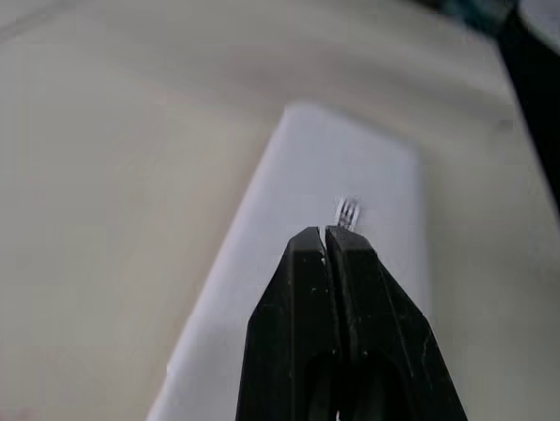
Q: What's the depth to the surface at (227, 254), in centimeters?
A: 16.4
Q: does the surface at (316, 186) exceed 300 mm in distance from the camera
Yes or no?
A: No.
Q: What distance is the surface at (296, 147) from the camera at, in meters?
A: 0.230
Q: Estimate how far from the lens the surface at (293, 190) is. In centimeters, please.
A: 20.3
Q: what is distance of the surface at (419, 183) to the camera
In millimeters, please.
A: 248
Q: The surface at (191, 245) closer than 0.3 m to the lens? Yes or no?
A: Yes.
